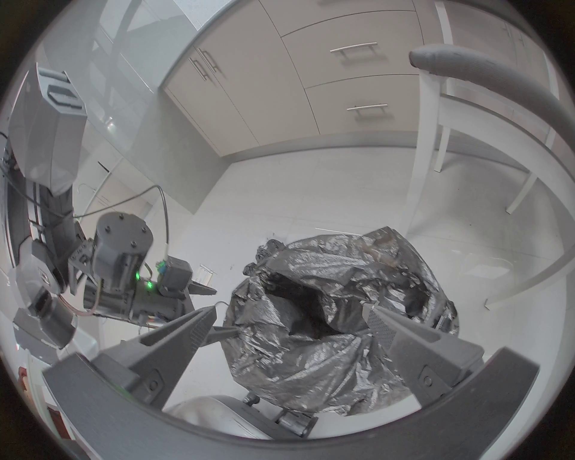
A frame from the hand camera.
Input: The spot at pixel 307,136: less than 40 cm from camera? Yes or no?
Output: no
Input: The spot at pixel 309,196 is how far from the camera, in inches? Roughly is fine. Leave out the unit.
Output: 25
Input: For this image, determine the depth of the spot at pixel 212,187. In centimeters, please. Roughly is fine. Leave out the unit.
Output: 107
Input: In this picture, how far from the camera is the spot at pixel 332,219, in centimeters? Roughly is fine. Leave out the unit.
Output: 53
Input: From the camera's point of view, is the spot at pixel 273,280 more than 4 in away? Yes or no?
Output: yes
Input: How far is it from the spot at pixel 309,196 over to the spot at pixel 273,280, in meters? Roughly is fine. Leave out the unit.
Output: 0.47
